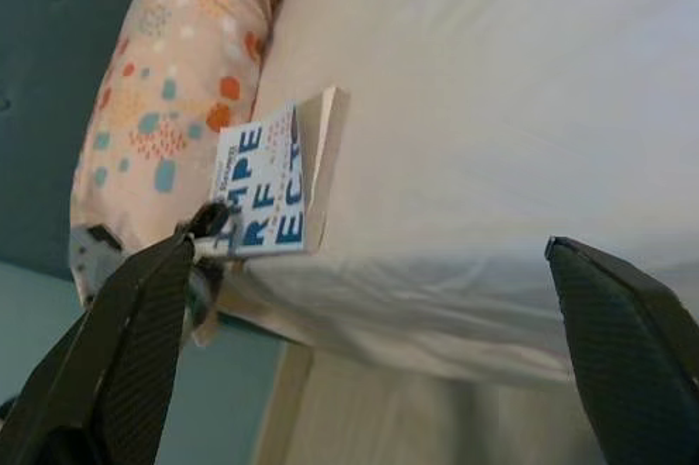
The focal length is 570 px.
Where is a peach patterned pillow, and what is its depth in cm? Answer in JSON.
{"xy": [182, 76], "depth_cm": 66.6}
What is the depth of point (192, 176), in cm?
62.8
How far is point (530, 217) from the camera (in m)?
0.236
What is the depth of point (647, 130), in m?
0.196
